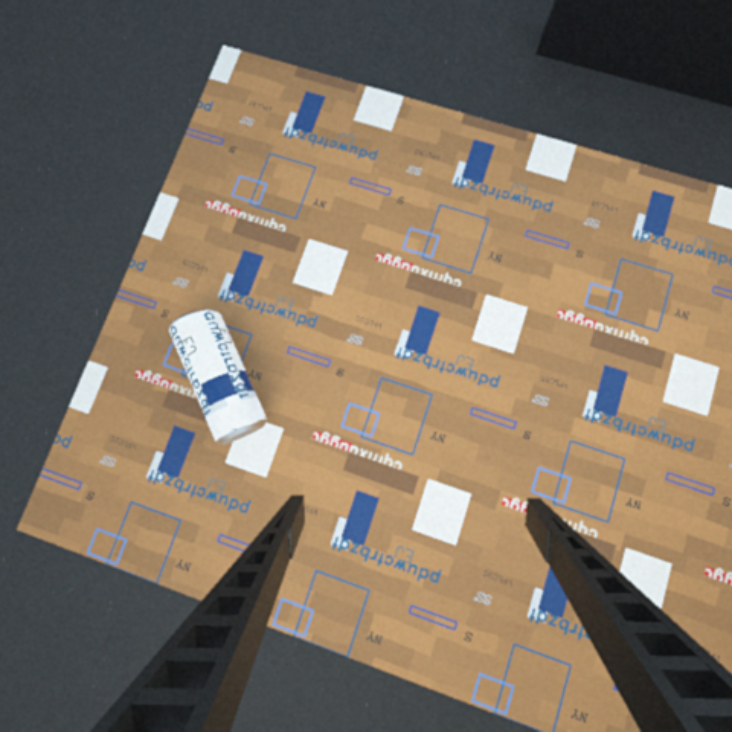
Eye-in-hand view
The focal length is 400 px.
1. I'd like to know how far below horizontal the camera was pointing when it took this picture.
82°
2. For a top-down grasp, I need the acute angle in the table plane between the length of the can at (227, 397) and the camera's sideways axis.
64°
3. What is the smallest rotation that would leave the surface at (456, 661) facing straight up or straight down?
0°
